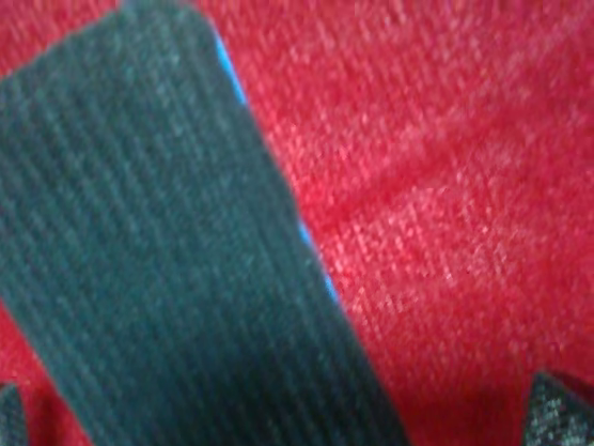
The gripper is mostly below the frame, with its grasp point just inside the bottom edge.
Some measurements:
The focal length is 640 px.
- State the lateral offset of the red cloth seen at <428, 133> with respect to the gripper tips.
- right: 3.1 centimeters
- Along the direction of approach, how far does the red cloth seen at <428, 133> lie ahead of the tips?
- 2.9 centimeters
